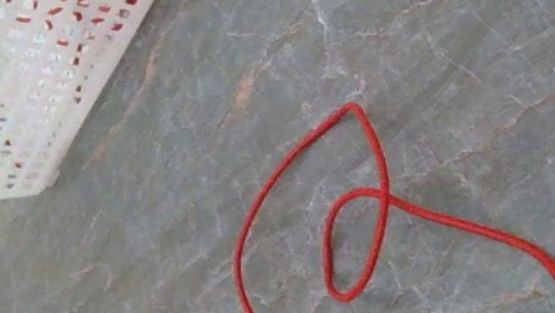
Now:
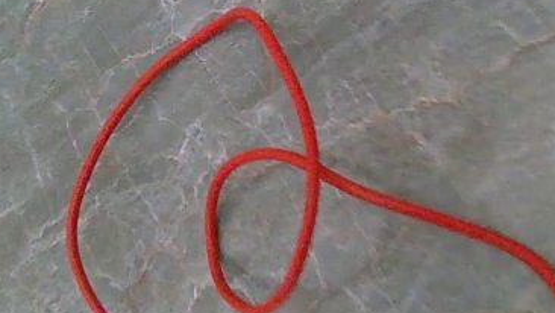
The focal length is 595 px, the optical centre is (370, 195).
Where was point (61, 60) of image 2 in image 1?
[239, 151]
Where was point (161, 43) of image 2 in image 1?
[301, 133]
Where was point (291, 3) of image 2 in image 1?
[382, 98]
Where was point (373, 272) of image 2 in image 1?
[432, 274]
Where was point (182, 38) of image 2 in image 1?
[314, 128]
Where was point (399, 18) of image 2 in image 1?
[448, 100]
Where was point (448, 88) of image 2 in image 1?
[479, 142]
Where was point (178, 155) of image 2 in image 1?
[308, 206]
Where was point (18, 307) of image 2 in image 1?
out of view
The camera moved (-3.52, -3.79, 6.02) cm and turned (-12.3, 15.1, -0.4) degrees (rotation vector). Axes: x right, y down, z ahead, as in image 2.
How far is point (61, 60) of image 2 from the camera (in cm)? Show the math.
Same point in image 1: (239, 151)
Lens distortion: small
Corrected for the turn = (239, 151) rotated by (12.3, -15.1, 0.4) degrees = (50, 4)
Parallax in y = 4 - 60 = -56 px
Pixels from centre = 4 - 195 = -191 px
Depth = (focal length * move down - pixels from centre * move ahead) / parallax = (595 * (-3.79) - (-191) * 6.02) / (-56) = (-2255.05 - (-1149.82)) / (-56) = -1105.23 / (-56) = 19.7 cm
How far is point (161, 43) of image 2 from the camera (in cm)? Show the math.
Same point in image 1: (301, 133)
Lens distortion: small
Corrected for the turn = (301, 133) rotated by (12.3, -15.1, 0.4) degrees = (125, -13)
Parallax in y = -13 - 43 = -56 px
Pixels from centre = -13 - 195 = -208 px
Depth = (focal length * move down - pixels from centre * move ahead) / parallax = (595 * (-3.79) - (-208) * 6.02) / (-56) = (-2255.05 - (-1252.16)) / (-56) = -1002.89 / (-56) = 17.9 cm
